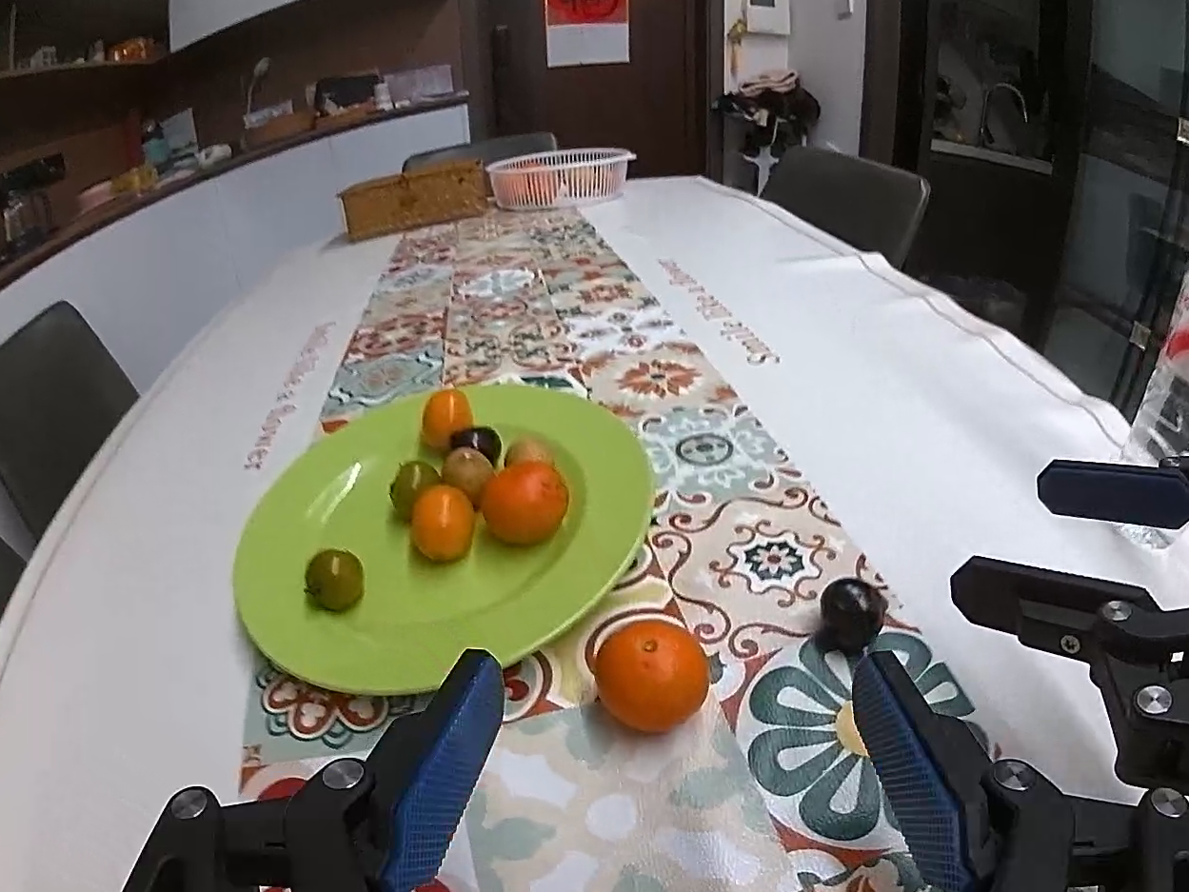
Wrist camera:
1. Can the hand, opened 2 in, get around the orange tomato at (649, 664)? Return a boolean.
true
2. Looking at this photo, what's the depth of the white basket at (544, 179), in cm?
85.9 cm
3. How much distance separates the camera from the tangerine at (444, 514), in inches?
9.8 in
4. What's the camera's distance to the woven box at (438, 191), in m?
0.829 m
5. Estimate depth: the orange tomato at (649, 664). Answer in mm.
186 mm
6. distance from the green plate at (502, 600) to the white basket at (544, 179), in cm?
86.9 cm
